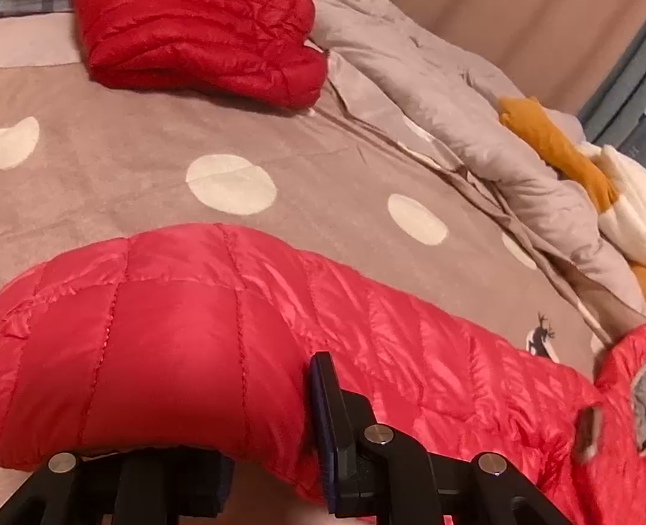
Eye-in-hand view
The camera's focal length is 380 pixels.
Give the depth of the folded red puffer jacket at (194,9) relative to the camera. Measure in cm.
27.4
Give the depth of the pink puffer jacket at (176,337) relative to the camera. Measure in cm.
8.6
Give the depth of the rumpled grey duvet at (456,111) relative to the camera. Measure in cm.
52.6
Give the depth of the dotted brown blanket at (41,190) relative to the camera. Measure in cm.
17.3
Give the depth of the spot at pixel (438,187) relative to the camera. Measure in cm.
41.8
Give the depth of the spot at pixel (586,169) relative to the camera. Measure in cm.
53.4
